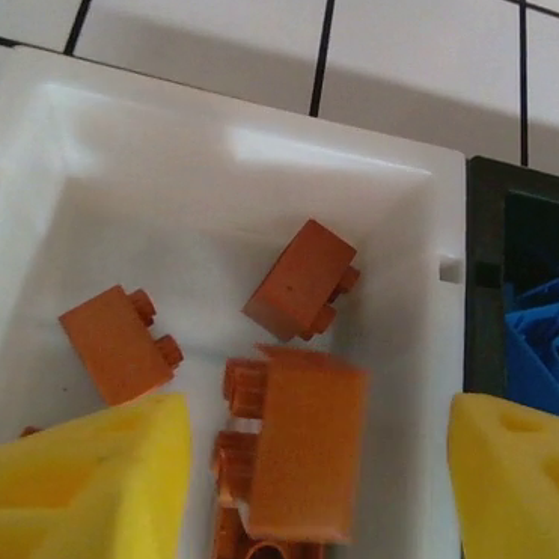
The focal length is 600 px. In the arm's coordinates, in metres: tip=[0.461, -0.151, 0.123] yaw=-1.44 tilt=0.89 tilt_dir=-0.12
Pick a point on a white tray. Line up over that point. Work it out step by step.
White tray: at (9, 232)
Spot straight below the gripper: (251, 431)
Gap right in the picture: about -0.058 m
Gap up in the picture: about 0.043 m
Picture right, in the arm's axes = (cos(yaw), sin(yaw)) = (cos(-1.44), sin(-1.44)) = (0.130, -0.991)
Picture up, in the arm's axes = (-sin(yaw), cos(yaw)) = (0.991, 0.130)
Move = gap right * picture right + gap up * picture up = -0.058 * (0.130, -0.991) + 0.043 * (0.991, 0.130) = (0.035, 0.063) m
New position = tip + move = (0.461, -0.151) + (0.035, 0.063) = (0.496, -0.088) m
Distance to move = sqrt(0.035^2 + 0.063^2) = 0.072 m
Lined up before moving (within 0.02 m)? 0.072 >= 0.02, so no
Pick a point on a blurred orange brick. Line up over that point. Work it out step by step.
Blurred orange brick: at (308, 443)
Spot straight below the gripper: (251, 431)
Gap right in the picture: about 0.014 m
Gap up in the picture: about -0.002 m
Picture right, in the arm's axes = (cos(yaw), sin(yaw)) = (cos(-1.44), sin(-1.44)) = (0.130, -0.991)
Picture up, in the arm's axes = (-sin(yaw), cos(yaw)) = (0.991, 0.130)
Move = gap right * picture right + gap up * picture up = 0.014 * (0.130, -0.991) + (-0.002) * (0.991, 0.130) = (0.000, -0.014) m
New position = tip + move = (0.461, -0.151) + (0.000, -0.014) = (0.461, -0.165) m
Distance to move = sqrt(0.000^2 + (-0.014)^2) = 0.014 m
Lined up before moving (within 0.02 m)? 0.014 < 0.02, so yes
